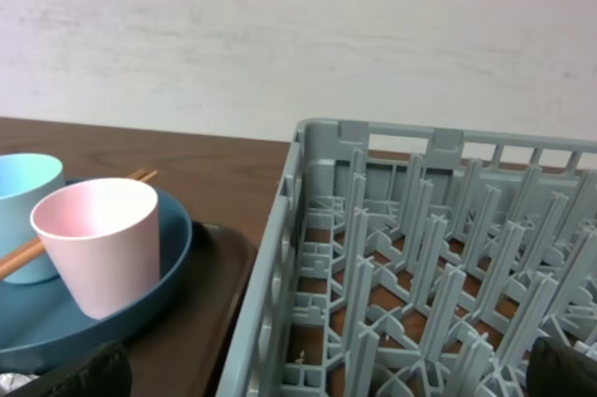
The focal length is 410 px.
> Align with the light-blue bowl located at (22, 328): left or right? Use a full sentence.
With respect to the fingers, the light-blue bowl located at (22, 328) is located on the left.
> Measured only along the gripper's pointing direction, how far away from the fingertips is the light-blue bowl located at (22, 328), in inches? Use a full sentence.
In the pointing direction, the distance still to close between the jaws and the light-blue bowl located at (22, 328) is 6.1 in.
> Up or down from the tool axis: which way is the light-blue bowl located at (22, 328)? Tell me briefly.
You'd move down.
